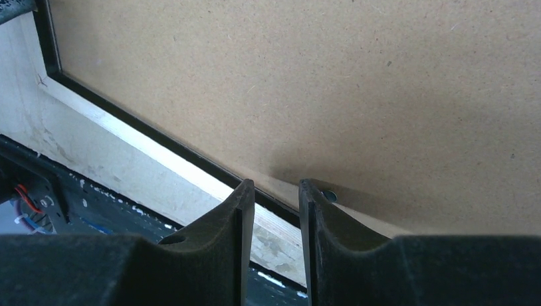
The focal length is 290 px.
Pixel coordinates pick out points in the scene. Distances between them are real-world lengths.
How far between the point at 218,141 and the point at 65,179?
23.2cm

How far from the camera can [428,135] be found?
0.367 ft

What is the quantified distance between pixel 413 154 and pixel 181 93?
0.409 ft

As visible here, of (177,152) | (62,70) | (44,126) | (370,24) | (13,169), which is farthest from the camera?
(13,169)

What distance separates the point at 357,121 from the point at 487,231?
0.072m

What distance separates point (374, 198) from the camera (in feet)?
0.449

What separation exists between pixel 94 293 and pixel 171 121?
0.159 m

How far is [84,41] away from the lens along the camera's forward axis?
0.621 ft

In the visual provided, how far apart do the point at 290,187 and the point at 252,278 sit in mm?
112

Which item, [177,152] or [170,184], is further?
[170,184]

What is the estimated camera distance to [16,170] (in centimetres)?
33.1

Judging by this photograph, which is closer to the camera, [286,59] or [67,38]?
[286,59]

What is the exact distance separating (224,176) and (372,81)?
10.4 cm

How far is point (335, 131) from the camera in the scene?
13.0 centimetres

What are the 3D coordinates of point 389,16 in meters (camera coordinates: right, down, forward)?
(0.042, -0.048, 0.100)

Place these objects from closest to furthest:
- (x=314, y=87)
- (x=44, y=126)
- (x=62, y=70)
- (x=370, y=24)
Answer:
(x=370, y=24)
(x=314, y=87)
(x=62, y=70)
(x=44, y=126)

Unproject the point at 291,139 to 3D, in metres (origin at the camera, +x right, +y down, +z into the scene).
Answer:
(0.010, -0.007, 0.143)

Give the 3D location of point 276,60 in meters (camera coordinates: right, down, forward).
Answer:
(0.003, -0.041, 0.128)

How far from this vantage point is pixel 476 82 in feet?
0.316

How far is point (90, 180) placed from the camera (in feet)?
0.953

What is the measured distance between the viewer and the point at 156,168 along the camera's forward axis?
225 millimetres

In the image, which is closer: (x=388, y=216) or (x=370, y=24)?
(x=370, y=24)

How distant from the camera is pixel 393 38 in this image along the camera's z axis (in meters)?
0.102
